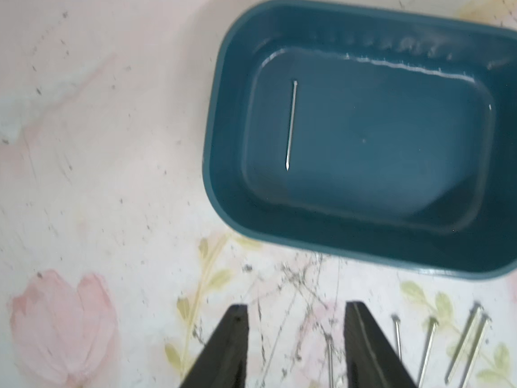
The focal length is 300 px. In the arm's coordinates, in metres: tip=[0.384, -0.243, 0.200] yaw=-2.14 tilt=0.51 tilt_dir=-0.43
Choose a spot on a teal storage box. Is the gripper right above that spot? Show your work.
Teal storage box: pixel (227, 129)
Where the gripper would land: (312, 223)
Gap right in the picture ≈ -0.067 m
Gap up in the picture ≈ 0.071 m
Picture right, in the arm's axes = (cos(yaw), sin(yaw)) = (cos(-2.14), sin(-2.14)) = (-0.539, -0.842)
Picture up, in the arm's axes = (-sin(yaw), cos(yaw)) = (0.842, -0.539)
Move = gap right × picture right + gap up × picture up = -0.067 × (-0.539, -0.842) + 0.071 × (0.842, -0.539) = (0.096, 0.018) m
Goal = tip + move = (0.384, -0.243) + (0.096, 0.018) = (0.480, -0.225) m
Distance to move = √(0.096² + 0.018²) = 0.098 m
Lined up (within 0.02 m)? 0.098 ≥ 0.02, so no
